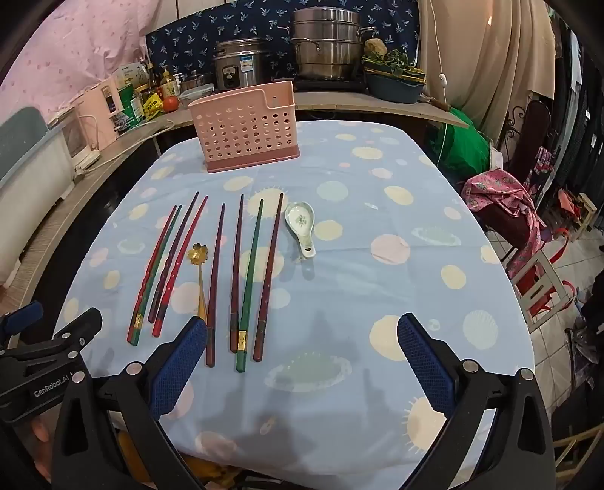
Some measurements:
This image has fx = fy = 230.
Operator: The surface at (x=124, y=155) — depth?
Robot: The surface at (x=124, y=155) sits about 43.1 centimetres away.
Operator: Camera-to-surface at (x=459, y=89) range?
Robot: 79.8 centimetres.
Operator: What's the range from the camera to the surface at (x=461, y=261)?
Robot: I'd estimate 24.6 centimetres.
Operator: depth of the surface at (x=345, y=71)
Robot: Approximately 68.4 centimetres.
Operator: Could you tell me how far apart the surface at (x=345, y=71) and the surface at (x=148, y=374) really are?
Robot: 98.8 centimetres or so.
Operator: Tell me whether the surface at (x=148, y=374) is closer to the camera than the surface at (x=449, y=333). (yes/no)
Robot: Yes
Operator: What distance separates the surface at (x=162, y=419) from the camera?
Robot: It's roughly 14.9 centimetres from the lens.
